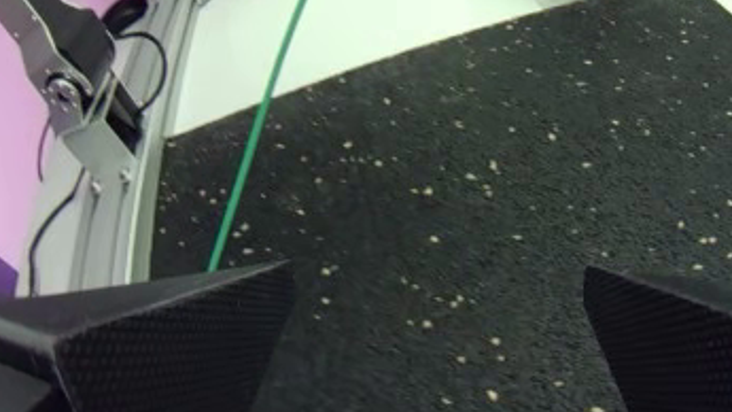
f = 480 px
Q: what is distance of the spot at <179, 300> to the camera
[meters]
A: Roughly 0.070 meters from the viewpoint.
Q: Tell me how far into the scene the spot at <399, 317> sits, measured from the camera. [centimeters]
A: It's roughly 29.4 centimeters from the lens.
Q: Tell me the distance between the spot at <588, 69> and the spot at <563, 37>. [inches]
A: Straight line: 2.0 inches.
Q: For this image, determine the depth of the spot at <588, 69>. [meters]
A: Maybe 0.362 meters.
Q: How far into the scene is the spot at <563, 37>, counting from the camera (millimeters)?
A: Somewhere near 392 millimeters.
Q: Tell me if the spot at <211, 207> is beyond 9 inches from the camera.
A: yep
